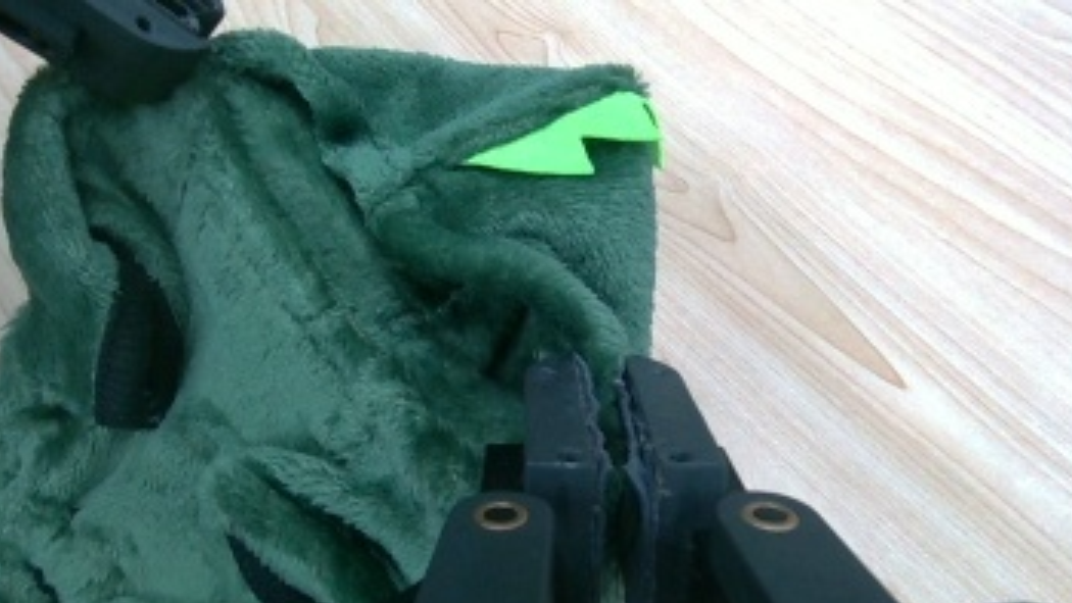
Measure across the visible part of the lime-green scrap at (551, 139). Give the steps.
True size ≈ 3.0 cm
Edge pixels: (492, 148), (656, 125)
Size in the image = sqrt((656 - 492)^2 + (148 - 125)^2) = 166 px
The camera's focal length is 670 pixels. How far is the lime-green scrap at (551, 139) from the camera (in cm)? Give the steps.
Depth = focal length * true size / size in the image = 670 * 3.0 / 166 = 12.1 cm
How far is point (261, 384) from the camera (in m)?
0.118
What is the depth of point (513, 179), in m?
0.115
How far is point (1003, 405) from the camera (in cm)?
20.6
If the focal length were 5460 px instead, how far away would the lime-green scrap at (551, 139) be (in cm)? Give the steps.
Depth = focal length * true size / size in the image = 5460 * 3.0 / 166 = 98.7 cm
